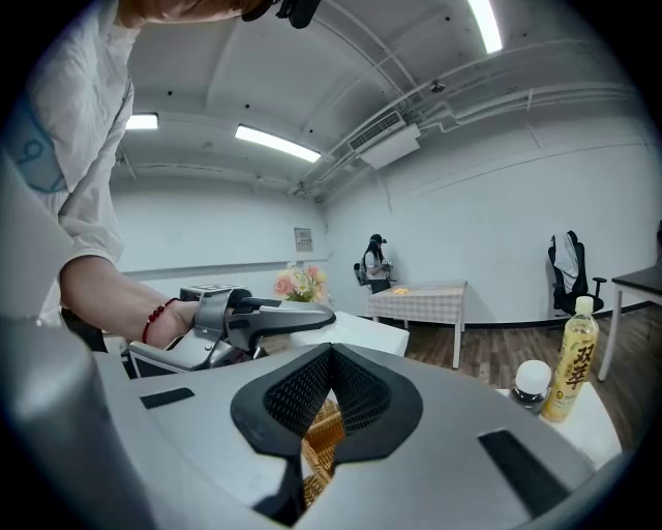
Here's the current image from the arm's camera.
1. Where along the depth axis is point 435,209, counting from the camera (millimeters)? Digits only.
2073
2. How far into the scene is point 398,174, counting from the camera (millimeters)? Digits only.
2443
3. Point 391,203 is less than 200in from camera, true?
Yes
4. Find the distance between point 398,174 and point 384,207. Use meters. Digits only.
0.661
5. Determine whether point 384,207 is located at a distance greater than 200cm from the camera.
Yes
